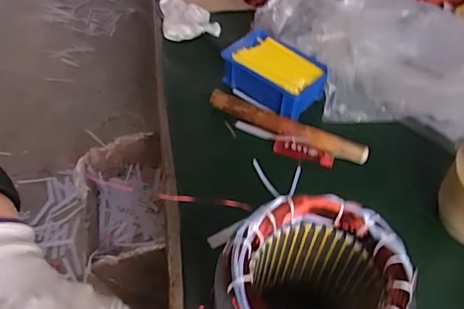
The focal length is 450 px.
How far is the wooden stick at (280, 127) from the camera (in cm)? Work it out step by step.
Opposite edges: (209, 98), (367, 161)
Actual size ≈ 24.3 cm
Size in pixels = sqrt((367 - 209)^2 + (161 - 98)^2) = 170 px
Distance from the camera = focal length * actual size / size in pixels = 450 * 24.3 / 170 = 64.3 cm
